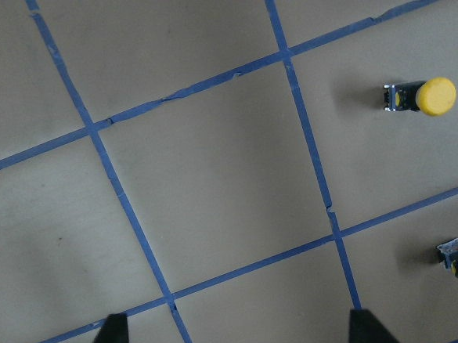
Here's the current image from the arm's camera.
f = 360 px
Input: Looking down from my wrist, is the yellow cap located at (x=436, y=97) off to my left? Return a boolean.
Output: false
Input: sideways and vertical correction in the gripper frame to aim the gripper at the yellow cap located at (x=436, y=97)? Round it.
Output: The gripper should go 21cm right and 13cm up.
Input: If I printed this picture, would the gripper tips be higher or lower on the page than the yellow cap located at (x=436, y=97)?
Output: The gripper tips are lower in the picture.
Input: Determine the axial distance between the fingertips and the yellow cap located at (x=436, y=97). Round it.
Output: Looks like 21cm.
